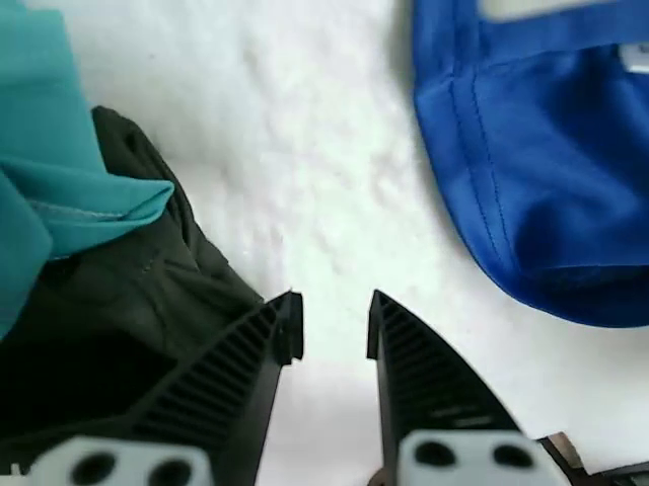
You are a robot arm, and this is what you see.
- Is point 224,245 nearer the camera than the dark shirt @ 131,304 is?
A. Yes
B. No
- B
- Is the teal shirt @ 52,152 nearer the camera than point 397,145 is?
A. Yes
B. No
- A
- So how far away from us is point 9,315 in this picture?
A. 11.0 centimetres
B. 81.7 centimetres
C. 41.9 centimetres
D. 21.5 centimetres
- A
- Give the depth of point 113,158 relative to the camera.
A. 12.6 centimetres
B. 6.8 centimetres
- A
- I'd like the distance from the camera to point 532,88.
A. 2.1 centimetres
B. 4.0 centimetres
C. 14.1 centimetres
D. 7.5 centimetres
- C
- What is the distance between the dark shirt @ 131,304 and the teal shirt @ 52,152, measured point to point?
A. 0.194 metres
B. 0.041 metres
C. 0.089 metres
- B
